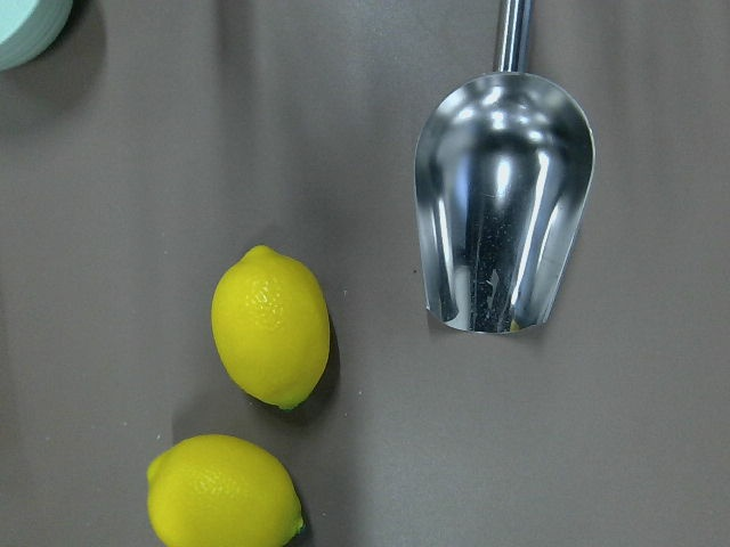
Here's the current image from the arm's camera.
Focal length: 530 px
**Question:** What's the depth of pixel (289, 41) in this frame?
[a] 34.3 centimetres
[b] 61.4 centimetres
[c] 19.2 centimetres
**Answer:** [a] 34.3 centimetres

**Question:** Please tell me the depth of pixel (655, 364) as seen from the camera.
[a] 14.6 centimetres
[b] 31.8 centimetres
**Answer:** [b] 31.8 centimetres

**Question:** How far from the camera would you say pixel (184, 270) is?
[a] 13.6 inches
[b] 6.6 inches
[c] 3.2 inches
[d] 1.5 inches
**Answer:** [a] 13.6 inches

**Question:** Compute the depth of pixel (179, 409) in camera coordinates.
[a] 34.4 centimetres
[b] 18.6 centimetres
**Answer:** [a] 34.4 centimetres

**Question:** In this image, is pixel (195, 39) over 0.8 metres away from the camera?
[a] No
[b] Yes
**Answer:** [a] No

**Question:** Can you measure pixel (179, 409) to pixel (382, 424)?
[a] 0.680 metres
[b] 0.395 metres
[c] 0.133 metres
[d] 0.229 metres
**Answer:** [c] 0.133 metres

